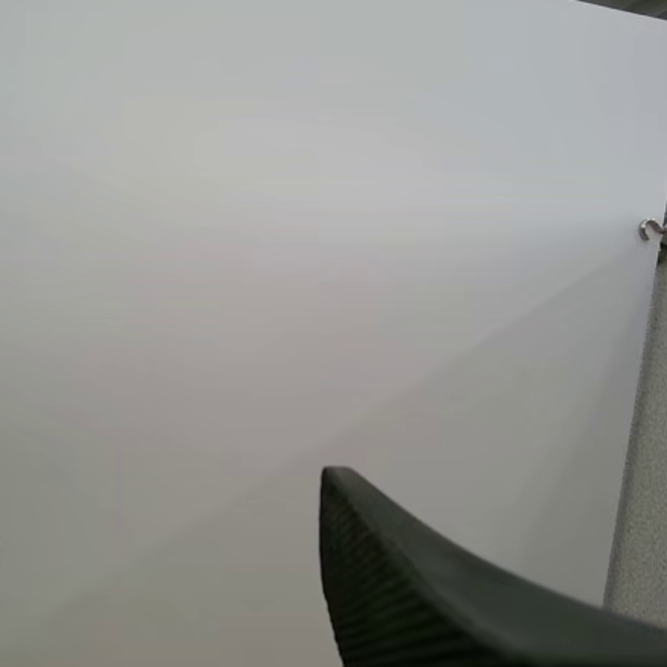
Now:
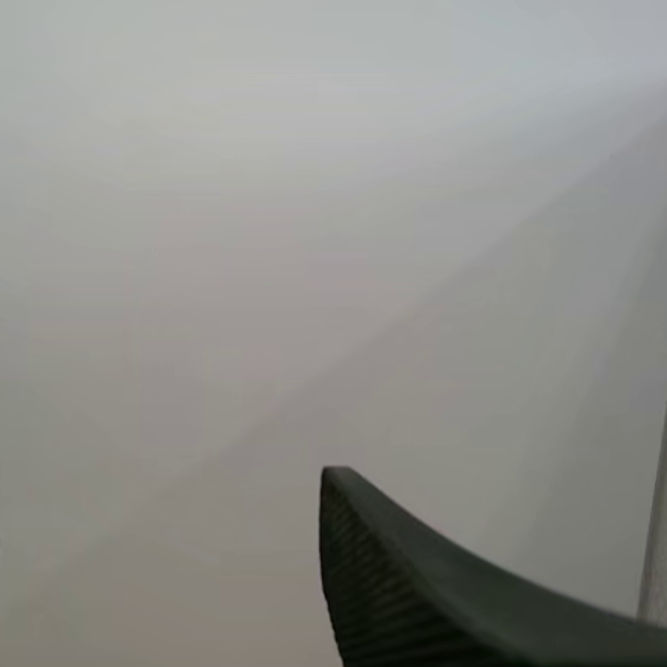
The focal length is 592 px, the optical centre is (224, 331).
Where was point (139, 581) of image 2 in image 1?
[86, 662]
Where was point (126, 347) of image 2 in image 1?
[102, 421]
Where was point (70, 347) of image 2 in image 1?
[47, 416]
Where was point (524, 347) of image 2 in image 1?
[485, 455]
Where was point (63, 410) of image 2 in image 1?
[31, 479]
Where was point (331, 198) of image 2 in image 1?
[313, 298]
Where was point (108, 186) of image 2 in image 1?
[103, 266]
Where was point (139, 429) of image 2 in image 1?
[105, 504]
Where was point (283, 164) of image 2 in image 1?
[270, 263]
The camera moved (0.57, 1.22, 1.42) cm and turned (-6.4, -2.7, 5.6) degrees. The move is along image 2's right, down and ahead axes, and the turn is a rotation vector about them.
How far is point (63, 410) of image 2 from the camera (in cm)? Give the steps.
Match in image 1: (31, 479)
Lens distortion: small
Corrected for the turn = (31, 479) rotated by (6.4, 2.7, -5.6) degrees = (77, 425)
Parallax in y = 425 - 410 = 15 px
Pixels from centre = 425 - 331 = 94 px
Depth = (focal length * move down - pixels from centre * move ahead) / parallax = (592 * 1.22 - 94 * 1.42) / 15 = (722.24 - 133.48) / 15 = 588.76 / 15 = 39.3 cm
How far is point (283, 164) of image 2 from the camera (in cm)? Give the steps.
Match in image 1: (270, 263)
Lens distortion: small
Corrected for the turn = (270, 263) rotated by (6.4, 2.7, -5.6) degrees = (289, 189)
Parallax in y = 189 - 164 = 25 px
Pixels from centre = 189 - 331 = -142 px
Depth = (focal length * move down - pixels from centre * move ahead) / parallax = (592 * 1.22 - (-142) * 1.42) / 25 = (722.24 - (-201.64)) / 25 = 923.88 / 25 = 37.0 cm
